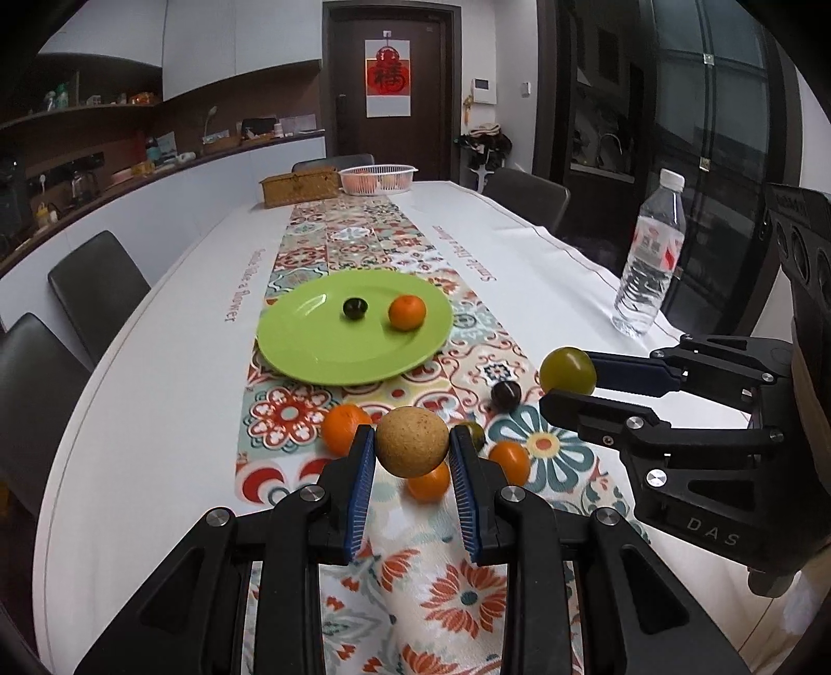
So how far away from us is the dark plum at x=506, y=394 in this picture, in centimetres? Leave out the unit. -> 25.8
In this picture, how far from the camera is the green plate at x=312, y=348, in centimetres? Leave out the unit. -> 32.9
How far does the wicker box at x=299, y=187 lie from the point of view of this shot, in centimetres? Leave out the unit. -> 88.8
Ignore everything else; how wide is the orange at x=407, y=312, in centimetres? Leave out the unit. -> 4.0
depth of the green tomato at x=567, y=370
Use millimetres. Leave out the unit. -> 137
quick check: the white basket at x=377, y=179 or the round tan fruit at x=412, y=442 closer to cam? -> round tan fruit
